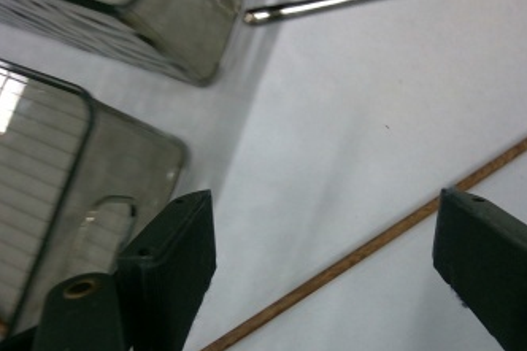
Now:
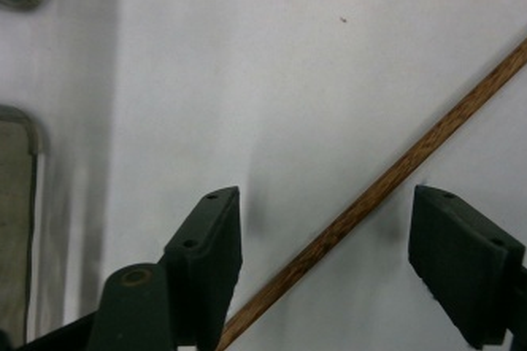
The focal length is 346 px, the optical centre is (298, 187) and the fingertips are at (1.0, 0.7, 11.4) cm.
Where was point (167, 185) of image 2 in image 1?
[257, 202]
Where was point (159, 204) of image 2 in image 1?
[249, 213]
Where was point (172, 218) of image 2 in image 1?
[254, 225]
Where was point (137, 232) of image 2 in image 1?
[230, 230]
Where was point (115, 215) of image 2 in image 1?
[218, 216]
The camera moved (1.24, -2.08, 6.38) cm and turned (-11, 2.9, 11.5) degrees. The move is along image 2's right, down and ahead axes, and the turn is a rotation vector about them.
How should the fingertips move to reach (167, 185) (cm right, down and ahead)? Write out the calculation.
Same point in image 1: (257, 202)
Lens distortion: small
Without the rotation = (257, 202) rotated by (11, -2.9, -11.5) degrees = (236, 145)
Disparity in x = 236 − 167 = 69 px
Pixels from centre = 236 − 298 = -62 px
Depth = (focal length × move right − pixels from centre × move ahead) / disparity = (346 × 1.24 − (-62) × 6.38) / 69 = (429.04 − (-395.56)) / 69 = 824.6 / 69 = 12.0 cm
Right of the camera = (x − centre x) × depth / focal length = (167 − 298) × 12.0 / 346 = -4.5 cm
Down from the camera = (y − centre y) × depth / focal length = (185 − 187) × 12.0 / 346 = -0.1 cm
From the fingertips = (right, down, depth) − fingertips = (-4.5, -0.1, 12.0) − (1.0, 0.7, 11.4) = (-5.5, -0.8, 0.6) cm
Would the fingertips close on that exact spot? no
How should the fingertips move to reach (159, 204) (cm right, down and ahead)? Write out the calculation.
Same point in image 1: (249, 213)
Lens distortion: small
Without the rotation = (249, 213) rotated by (11, -2.9, -11.5) degrees = (231, 158)
Disparity in x = 231 − 159 = 72 px
Pixels from centre = 231 − 298 = -67 px
Depth = (focal length × move right − pixels from centre × move ahead) / disparity = (346 × 1.24 − (-67) × 6.38) / 72 = (429.04 − (-427.46)) / 72 = 856.5 / 72 = 11.9 cm
Right of the camera = (x − centre x) × depth / focal length = (159 − 298) × 11.9 / 346 = -4.8 cm
Down from the camera = (y − centre y) × depth / focal length = (204 − 187) × 11.9 / 346 = 0.6 cm
From the fingertips = (right, down, depth) − fingertips = (-4.8, 0.6, 11.9) − (1.0, 0.7, 11.4) = (-5.8, -0.1, 0.5) cm
Would the fingertips close on that exact spot? no
